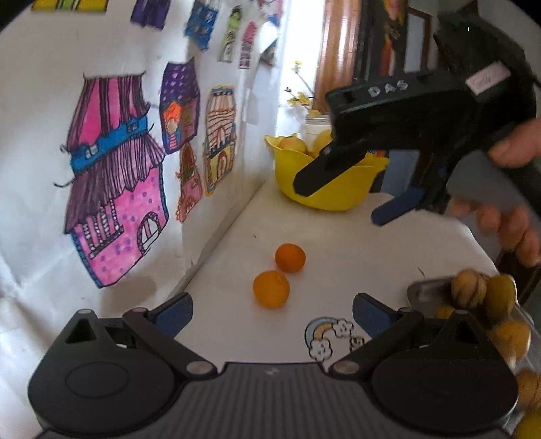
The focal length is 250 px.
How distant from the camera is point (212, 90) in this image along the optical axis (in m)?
0.187

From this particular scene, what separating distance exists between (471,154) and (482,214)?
3.7 centimetres

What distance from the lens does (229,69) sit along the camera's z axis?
20.5 cm

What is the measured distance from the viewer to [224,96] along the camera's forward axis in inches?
8.36

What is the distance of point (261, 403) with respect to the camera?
0.151 feet

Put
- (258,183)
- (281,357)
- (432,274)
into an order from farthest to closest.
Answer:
(258,183) → (432,274) → (281,357)

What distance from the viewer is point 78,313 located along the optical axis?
0.074 metres

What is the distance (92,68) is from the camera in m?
0.068

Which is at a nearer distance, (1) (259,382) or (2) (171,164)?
(1) (259,382)

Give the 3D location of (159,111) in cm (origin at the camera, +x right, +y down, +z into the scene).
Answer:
(-6.8, -7.3, 12.6)

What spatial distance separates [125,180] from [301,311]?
18.1cm

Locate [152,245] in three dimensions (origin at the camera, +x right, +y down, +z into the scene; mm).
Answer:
(-78, 8, 150)

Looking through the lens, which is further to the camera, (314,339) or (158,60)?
(314,339)

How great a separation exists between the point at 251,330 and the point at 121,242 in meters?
0.127

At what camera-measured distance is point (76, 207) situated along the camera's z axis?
0.087 m

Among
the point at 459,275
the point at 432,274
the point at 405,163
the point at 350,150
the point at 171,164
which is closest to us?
the point at 350,150

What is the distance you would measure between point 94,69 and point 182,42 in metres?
0.072

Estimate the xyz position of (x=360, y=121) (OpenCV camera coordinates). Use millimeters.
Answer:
(41, -53, 104)

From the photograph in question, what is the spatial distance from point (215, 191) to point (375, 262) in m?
0.217

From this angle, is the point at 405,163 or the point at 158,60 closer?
the point at 158,60

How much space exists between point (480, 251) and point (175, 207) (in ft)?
1.738

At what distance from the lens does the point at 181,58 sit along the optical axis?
0.406ft

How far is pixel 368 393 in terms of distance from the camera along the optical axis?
0.047 metres
